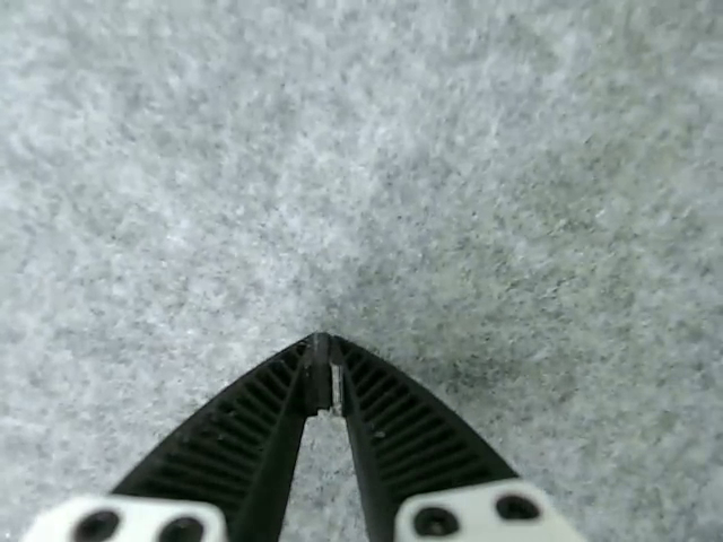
How far away from the viewer does pixel column 559, row 377 sit?
(1) 20.8cm
(2) 7.2cm
(3) 4.3cm
(4) 12.3cm
(4)
distance from camera to pixel column 578, row 287?
(1) 6.0cm
(2) 3.1cm
(3) 1.6cm
(4) 11.7cm
(4)
depth from camera for pixel column 238, row 104
(1) 6.8cm
(2) 10.4cm
(2)
Pixel column 409, row 153 and pixel column 571, row 385: distance?
(1) 12.1cm
(2) 6.8cm
(2)
How far is pixel column 571, row 385 from where the picture was taken?
(1) 12.3cm
(2) 25.5cm
(1)
Need depth of pixel column 461, row 351 from the camera.
(1) 18.9cm
(2) 12.0cm
(3) 7.7cm
(4) 29.6cm
(2)
Is pixel column 603, row 328 more distant from the camera than 20cm?
(1) Yes
(2) No
(2)
